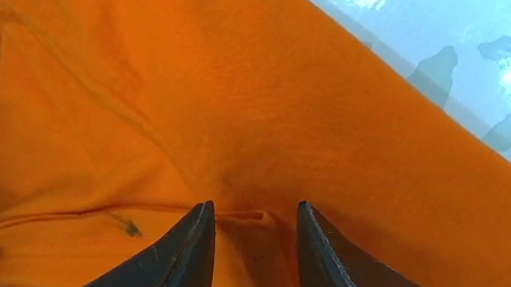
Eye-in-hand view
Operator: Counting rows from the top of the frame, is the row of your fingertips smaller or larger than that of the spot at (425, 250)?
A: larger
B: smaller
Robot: B: smaller
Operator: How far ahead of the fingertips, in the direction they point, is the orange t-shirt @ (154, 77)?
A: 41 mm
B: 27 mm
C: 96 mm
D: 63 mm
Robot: A: 41 mm
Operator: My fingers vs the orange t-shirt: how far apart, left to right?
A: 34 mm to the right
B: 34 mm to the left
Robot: B: 34 mm to the left
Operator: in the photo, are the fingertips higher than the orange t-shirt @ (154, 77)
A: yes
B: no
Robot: B: no
